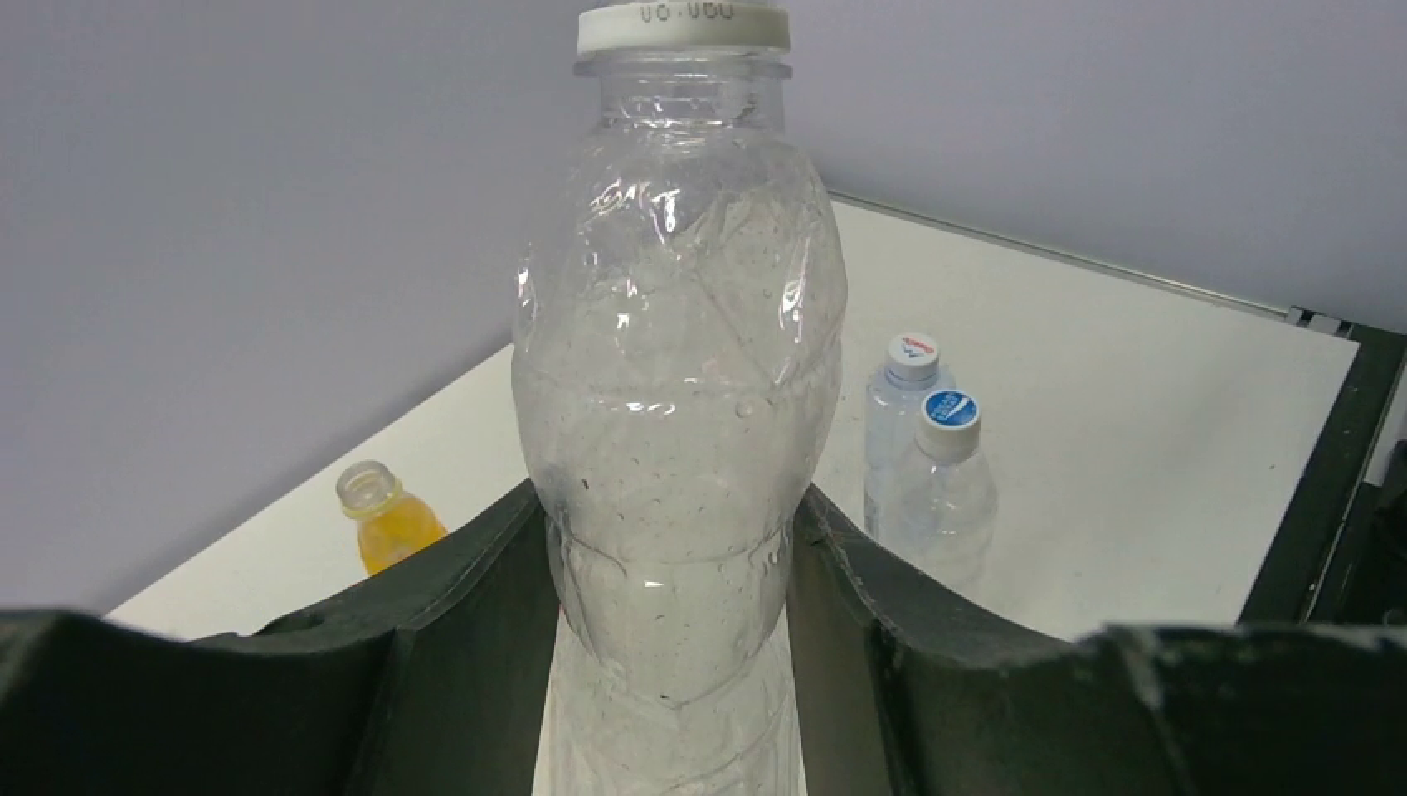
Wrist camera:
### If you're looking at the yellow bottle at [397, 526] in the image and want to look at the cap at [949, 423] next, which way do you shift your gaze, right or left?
Right.

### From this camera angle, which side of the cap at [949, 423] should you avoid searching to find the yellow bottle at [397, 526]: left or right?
Right.

